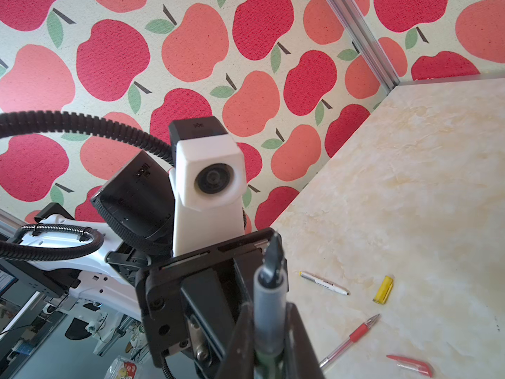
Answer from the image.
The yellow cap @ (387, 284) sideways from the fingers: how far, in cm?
right by 18.4

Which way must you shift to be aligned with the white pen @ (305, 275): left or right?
right

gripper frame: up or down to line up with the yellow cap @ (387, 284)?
down

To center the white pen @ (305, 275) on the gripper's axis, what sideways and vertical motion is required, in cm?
right by 8.0 and down by 29.6

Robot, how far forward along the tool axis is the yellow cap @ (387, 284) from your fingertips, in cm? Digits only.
19.8

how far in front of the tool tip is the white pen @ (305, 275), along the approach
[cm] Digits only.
30.4

